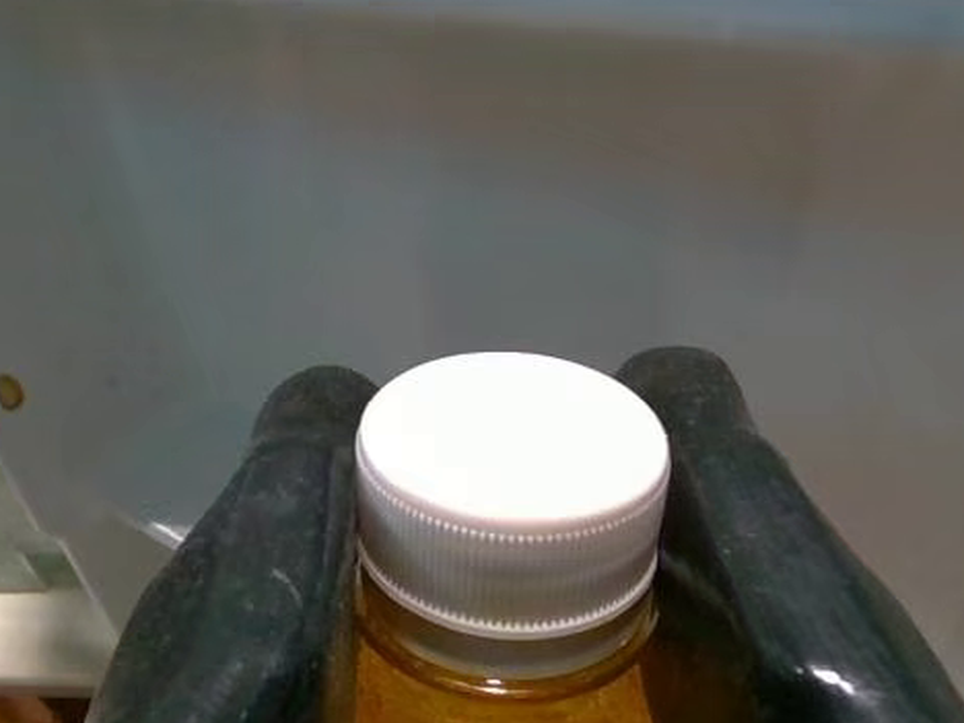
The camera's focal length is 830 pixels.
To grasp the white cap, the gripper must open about 26mm.
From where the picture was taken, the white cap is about 66mm away.
